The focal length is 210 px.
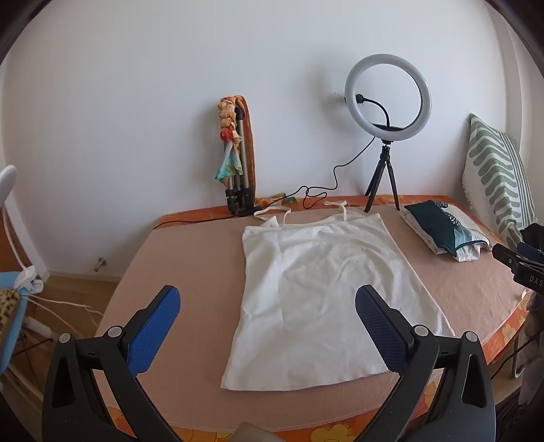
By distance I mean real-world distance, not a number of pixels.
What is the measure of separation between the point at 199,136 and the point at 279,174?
0.268 metres

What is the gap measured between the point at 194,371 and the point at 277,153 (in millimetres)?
565

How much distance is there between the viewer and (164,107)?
48.3 centimetres

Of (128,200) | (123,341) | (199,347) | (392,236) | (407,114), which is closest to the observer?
(123,341)

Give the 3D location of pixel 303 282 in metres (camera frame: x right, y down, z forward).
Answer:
(0.063, 0.100, 0.359)

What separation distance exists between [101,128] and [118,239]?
0.459 m

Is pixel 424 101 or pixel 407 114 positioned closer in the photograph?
pixel 424 101

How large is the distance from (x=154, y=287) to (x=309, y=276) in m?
0.311

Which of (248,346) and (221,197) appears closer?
(248,346)

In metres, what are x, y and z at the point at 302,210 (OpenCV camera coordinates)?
(0.098, -0.044, 0.598)

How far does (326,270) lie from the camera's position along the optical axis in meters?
0.376

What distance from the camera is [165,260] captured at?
17.43 inches

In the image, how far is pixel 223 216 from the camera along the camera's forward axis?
601mm

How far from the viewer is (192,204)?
65.9 centimetres

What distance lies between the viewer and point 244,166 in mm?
549

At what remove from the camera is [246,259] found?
409 millimetres

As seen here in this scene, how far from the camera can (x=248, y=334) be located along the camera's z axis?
265 mm
